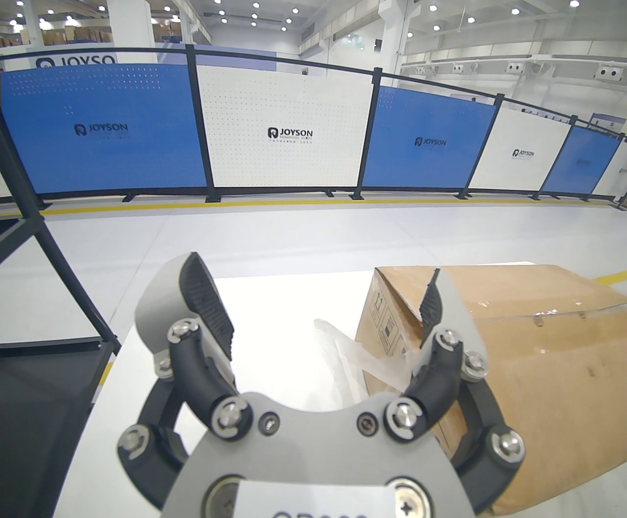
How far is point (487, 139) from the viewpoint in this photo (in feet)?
8.567

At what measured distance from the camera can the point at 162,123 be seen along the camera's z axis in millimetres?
1794

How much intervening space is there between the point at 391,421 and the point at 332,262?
1576 millimetres

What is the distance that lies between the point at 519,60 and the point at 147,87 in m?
7.202

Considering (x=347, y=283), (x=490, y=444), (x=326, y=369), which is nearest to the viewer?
(x=490, y=444)

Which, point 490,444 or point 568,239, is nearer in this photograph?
point 490,444

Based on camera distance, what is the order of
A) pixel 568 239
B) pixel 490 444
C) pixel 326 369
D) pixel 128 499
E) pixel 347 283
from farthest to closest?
pixel 568 239
pixel 347 283
pixel 326 369
pixel 128 499
pixel 490 444

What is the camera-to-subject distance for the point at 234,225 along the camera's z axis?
6.281ft

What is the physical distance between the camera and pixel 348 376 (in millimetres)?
352

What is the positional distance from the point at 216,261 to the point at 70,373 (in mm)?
1052

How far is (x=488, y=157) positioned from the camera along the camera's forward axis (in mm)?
2744

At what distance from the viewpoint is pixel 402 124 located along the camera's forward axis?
7.605ft

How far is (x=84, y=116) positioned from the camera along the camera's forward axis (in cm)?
162.2

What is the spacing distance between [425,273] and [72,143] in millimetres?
2688

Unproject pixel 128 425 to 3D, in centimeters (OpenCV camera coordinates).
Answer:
(-24.0, 20.8, 27.3)

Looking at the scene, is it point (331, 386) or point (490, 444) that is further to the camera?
point (331, 386)

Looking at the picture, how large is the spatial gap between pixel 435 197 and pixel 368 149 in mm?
1124

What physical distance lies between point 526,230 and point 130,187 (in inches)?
153.66

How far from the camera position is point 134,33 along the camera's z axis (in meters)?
3.327

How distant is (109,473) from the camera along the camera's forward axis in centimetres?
23.2

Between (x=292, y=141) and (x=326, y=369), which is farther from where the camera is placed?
(x=292, y=141)

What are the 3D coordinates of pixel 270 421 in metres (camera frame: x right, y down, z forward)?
(-0.013, 0.044, 0.062)

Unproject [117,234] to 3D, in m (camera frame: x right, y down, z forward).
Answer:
(-1.488, -0.177, 1.650)
